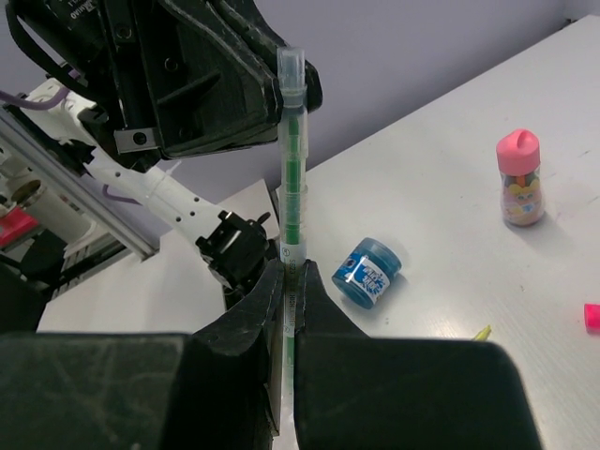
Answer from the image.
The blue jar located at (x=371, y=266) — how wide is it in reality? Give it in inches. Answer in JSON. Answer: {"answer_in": 3.2}
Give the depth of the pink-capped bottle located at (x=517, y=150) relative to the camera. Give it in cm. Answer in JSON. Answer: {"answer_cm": 39.0}
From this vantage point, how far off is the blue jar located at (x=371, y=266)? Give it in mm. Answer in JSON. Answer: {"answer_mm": 458}
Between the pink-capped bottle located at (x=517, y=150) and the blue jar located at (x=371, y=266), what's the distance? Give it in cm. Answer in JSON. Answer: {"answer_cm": 20.8}
